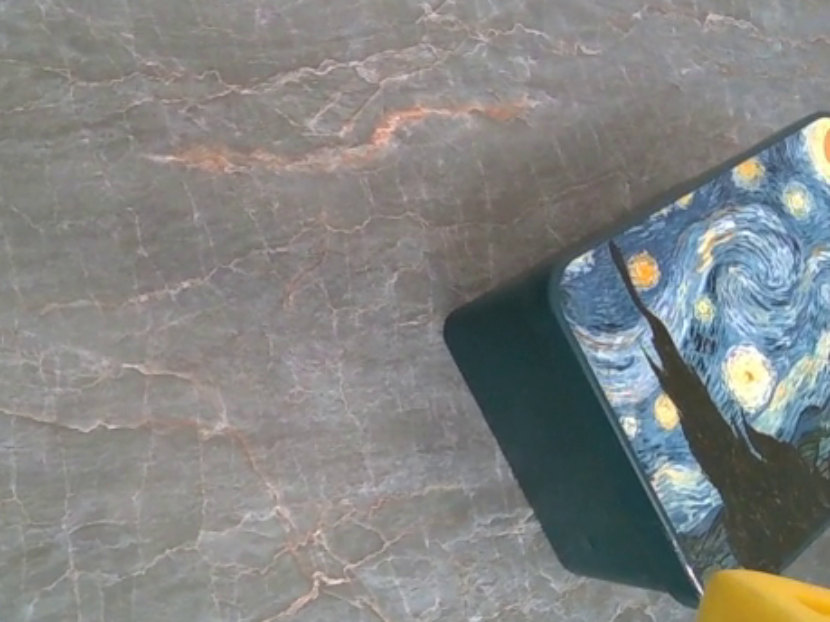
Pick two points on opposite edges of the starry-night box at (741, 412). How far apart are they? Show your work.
Physical span ≈ 12.7 cm
Endpoints: (634, 218), (811, 540)
Apparent span = √((811 − 634)² + (540 − 218)²) = 367 px
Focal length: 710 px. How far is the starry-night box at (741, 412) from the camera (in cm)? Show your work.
Distance = focal length × physical span ÷ apparent span = 710 × 12.7 ÷ 367 = 24.6 cm
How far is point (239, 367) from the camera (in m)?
0.262
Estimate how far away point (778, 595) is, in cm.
8.0
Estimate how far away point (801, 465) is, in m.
0.247
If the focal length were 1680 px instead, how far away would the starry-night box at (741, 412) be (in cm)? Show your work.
Distance = focal length × physical span ÷ apparent span = 1680 × 12.7 ÷ 367 = 58.1 cm
